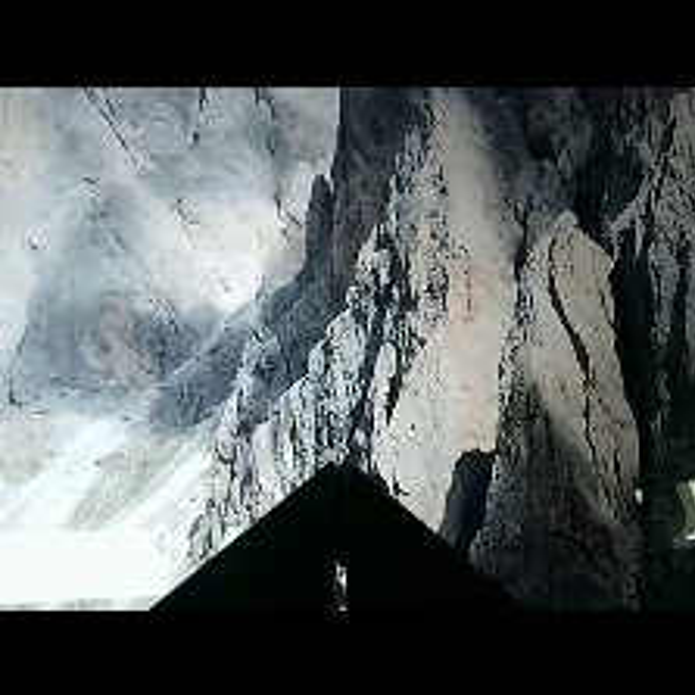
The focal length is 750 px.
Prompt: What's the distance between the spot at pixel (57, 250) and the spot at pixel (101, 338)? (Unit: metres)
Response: 0.062 meters

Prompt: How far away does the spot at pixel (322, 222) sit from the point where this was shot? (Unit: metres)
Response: 0.506 meters

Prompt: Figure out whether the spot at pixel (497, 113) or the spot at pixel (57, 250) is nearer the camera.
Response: the spot at pixel (57, 250)

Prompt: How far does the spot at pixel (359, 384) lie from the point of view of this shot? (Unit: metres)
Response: 0.496 meters

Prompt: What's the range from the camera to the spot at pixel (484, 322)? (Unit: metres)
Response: 0.522 meters

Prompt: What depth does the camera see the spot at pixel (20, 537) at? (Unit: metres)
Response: 0.440 meters

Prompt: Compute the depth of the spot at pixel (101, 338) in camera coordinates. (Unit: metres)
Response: 0.464 meters

